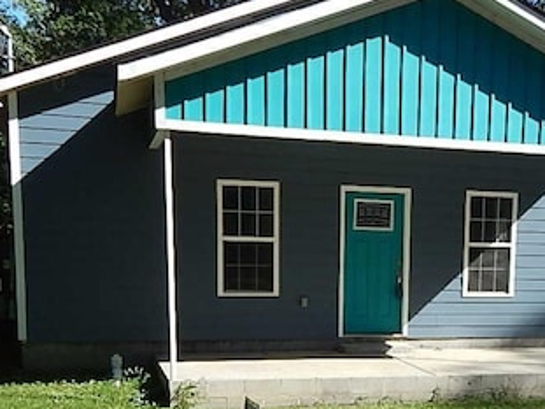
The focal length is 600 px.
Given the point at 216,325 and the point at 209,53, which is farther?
the point at 216,325

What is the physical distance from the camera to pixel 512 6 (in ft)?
19.9

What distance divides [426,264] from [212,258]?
9.56ft

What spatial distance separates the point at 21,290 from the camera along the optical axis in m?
7.25

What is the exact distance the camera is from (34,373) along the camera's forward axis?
728 centimetres

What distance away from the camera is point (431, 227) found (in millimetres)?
8194

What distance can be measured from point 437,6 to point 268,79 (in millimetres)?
1933

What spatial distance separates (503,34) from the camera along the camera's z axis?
246 inches

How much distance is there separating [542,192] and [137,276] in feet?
18.7

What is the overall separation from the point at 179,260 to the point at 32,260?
5.50 feet

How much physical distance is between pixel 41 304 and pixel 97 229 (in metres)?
1.09

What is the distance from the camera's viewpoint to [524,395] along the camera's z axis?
6.43m

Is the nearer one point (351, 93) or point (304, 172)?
point (351, 93)

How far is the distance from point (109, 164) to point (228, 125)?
2.34 m

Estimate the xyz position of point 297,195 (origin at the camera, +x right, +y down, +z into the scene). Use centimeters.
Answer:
(33, -11, 789)

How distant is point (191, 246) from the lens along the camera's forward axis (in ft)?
25.1

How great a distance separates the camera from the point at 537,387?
255 inches

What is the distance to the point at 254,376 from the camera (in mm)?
6166

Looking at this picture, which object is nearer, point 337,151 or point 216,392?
point 216,392

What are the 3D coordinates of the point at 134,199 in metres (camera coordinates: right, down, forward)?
(-1.66, -0.05, 7.55)

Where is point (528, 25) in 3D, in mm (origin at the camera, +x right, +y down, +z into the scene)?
(2653, -1846, 6169)
